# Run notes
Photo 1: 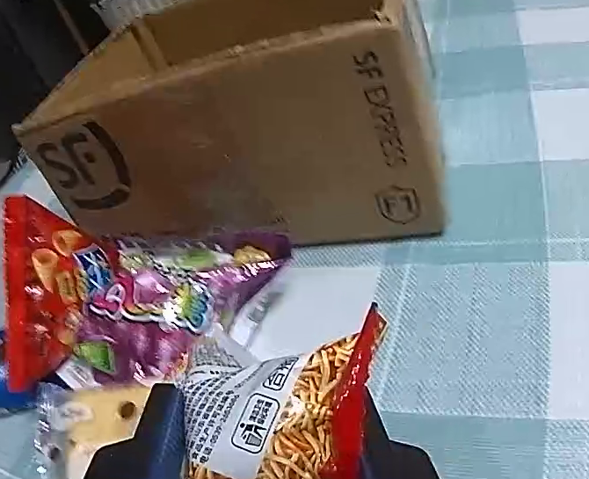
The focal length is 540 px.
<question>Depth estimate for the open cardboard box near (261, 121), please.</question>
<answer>Roughly 23.5 centimeters</answer>
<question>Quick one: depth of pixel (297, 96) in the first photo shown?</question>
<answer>Roughly 22.3 centimeters</answer>
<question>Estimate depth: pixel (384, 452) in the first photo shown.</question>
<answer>Roughly 9.3 centimeters</answer>
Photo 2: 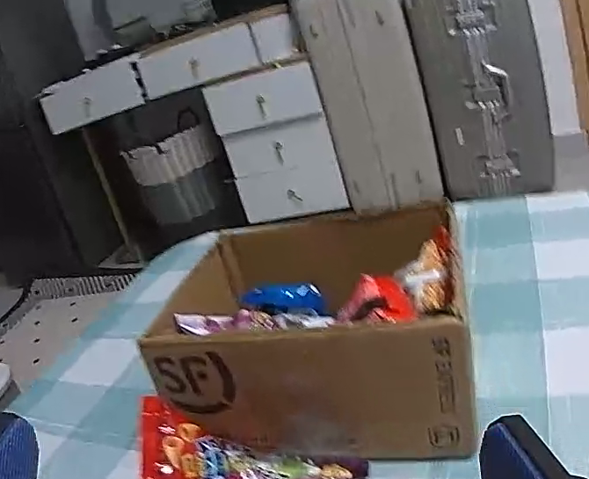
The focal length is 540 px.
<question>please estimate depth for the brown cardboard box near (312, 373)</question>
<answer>Roughly 32.2 centimeters</answer>
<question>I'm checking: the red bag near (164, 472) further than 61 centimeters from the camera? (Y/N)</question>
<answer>N</answer>
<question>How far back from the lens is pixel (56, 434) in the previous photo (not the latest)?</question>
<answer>Roughly 20.4 centimeters</answer>
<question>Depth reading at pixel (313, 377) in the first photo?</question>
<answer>Roughly 10.9 centimeters</answer>
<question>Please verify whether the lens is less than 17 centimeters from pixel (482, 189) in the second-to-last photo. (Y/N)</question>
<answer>N</answer>
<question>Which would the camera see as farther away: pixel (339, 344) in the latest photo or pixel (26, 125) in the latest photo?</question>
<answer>Pixel (26, 125) in the latest photo</answer>
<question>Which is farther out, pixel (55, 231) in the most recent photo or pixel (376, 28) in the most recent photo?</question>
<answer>Pixel (55, 231) in the most recent photo</answer>
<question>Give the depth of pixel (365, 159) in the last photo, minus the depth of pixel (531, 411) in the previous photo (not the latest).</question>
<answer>159.0 centimeters</answer>
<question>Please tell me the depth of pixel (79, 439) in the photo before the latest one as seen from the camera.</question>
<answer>Roughly 19.9 centimeters</answer>
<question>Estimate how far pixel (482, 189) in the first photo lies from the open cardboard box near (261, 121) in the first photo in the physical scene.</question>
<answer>Roughly 12.5 centimeters</answer>
